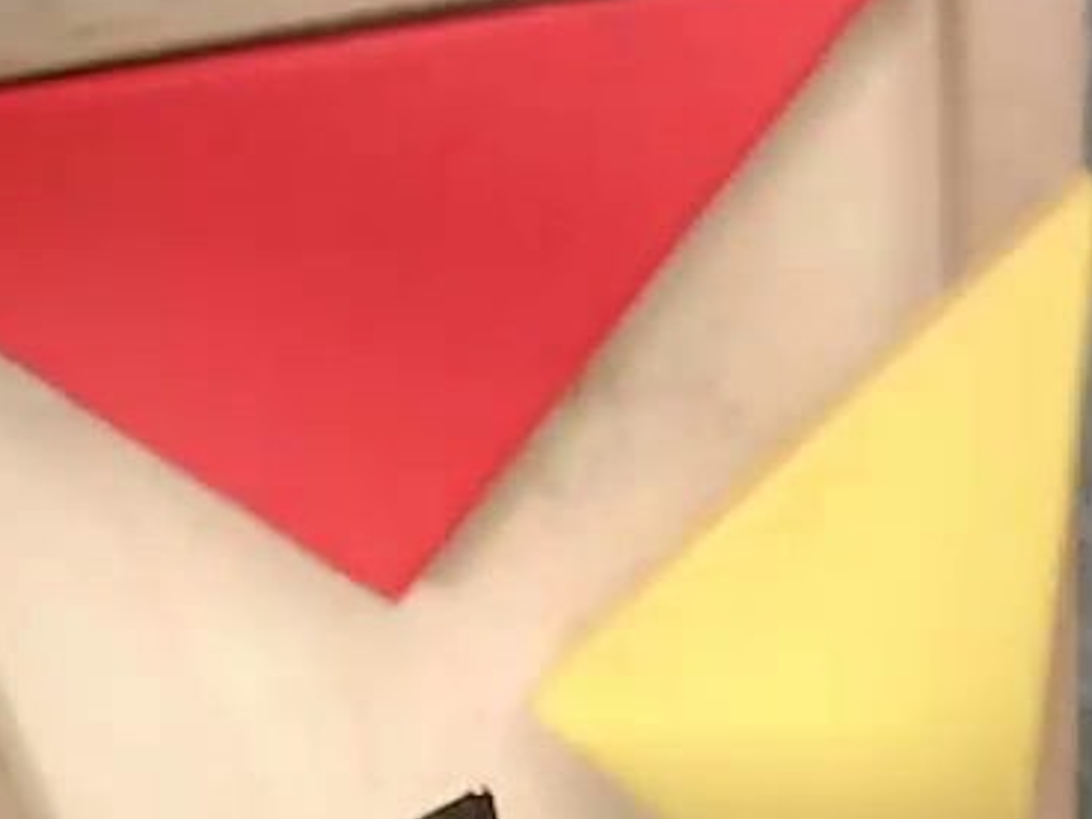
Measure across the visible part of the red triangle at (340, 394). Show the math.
Real span ≈ 4.8 cm
Edge pixels: (285, 40), (372, 591)
Apparent span = √((372 − 285)² + (591 − 40)²) = 558 px
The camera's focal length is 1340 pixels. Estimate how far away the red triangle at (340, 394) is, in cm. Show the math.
Depth = focal length × real span / apparent span = 1340 × 4.8 / 558 = 11.5 cm
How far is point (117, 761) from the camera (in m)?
0.148
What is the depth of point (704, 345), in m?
0.128
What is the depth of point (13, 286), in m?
0.116
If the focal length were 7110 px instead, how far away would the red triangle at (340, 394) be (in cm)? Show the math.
Depth = focal length × real span / apparent span = 7110 × 4.8 / 558 = 61.2 cm
